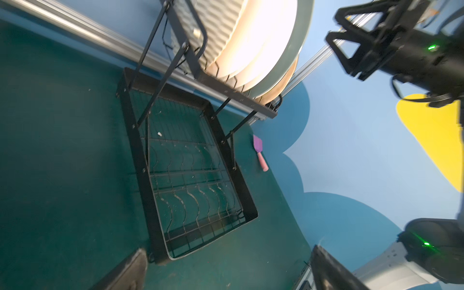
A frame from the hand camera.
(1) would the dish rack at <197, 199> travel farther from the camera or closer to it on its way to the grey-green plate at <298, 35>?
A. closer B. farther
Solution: A
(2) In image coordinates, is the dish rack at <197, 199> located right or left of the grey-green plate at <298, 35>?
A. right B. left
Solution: B
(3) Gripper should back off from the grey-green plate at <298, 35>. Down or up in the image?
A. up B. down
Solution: B
